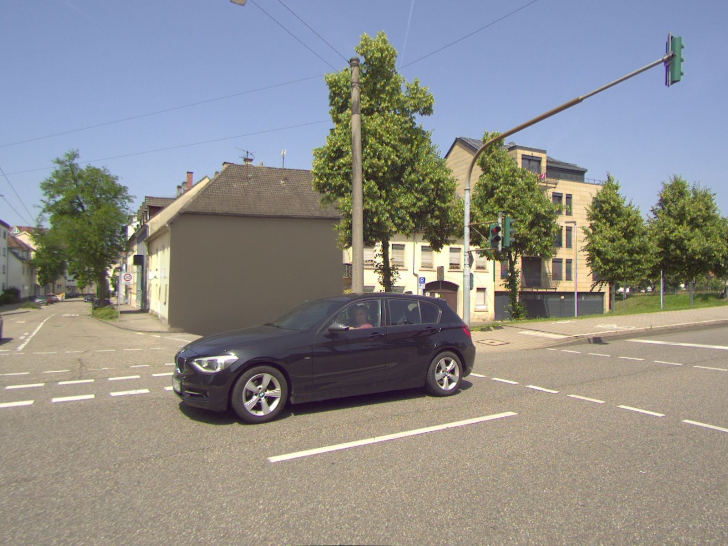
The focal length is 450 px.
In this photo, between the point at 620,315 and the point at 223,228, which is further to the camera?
the point at 223,228

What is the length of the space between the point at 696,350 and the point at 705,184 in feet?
77.3

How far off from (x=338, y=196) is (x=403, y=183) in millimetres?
2891

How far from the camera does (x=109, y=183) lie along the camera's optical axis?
39873 mm

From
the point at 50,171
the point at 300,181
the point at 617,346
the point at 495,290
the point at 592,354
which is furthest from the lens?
the point at 50,171

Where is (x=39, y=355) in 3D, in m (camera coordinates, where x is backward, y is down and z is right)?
(-11.27, 2.04, -8.40)

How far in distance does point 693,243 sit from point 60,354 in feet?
101

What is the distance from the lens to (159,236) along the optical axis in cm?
3484

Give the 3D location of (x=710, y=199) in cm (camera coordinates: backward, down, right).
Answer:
(-2824, -433, 2109)

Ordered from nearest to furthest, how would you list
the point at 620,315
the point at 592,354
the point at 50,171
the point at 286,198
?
the point at 592,354
the point at 620,315
the point at 286,198
the point at 50,171

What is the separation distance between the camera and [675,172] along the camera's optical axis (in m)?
28.9

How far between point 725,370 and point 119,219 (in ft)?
137

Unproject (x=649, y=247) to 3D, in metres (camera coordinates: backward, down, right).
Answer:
(-25.04, -1.32, 15.54)

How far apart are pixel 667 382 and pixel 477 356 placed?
3.05m

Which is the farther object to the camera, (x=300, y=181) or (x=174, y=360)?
(x=300, y=181)

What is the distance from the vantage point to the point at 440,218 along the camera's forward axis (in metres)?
19.8

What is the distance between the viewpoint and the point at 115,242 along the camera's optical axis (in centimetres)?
4114

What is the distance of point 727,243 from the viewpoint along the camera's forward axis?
2775 cm

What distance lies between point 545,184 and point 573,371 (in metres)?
32.0

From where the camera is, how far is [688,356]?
9.68 meters

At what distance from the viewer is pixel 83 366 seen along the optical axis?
9.52 metres

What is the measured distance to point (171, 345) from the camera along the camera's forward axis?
46.6ft

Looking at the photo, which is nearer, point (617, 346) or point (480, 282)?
point (617, 346)
